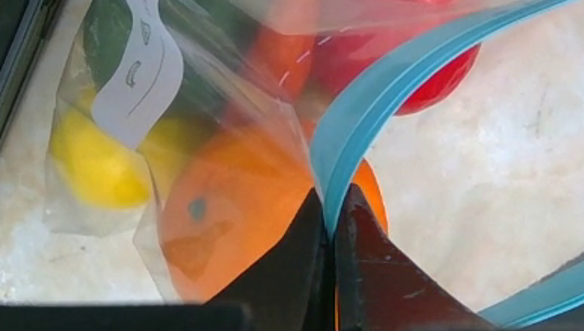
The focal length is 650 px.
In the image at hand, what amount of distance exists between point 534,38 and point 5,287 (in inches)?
12.84

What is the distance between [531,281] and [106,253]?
10.05 inches

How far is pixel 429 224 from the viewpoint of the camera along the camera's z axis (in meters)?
0.388

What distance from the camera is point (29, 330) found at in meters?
0.035

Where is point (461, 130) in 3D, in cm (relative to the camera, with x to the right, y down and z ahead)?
(10.0, -2.1, 38.0)

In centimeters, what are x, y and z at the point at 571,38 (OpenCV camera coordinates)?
(17.0, -7.7, 38.2)

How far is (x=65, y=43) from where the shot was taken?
335 millimetres

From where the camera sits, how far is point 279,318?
0.077 metres

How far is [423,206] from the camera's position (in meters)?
0.385

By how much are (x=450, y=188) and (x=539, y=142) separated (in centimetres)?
6.3

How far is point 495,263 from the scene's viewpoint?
40.0 cm

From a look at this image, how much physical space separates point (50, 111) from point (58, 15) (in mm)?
50

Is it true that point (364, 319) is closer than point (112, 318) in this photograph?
No

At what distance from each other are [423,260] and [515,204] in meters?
0.067

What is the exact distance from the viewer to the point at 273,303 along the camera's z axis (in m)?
0.084

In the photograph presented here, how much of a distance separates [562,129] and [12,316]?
1.314 feet

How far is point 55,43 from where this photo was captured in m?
0.335

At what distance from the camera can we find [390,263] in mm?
98

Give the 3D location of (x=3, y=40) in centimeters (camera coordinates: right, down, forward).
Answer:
(-12.3, -5.4, 28.4)
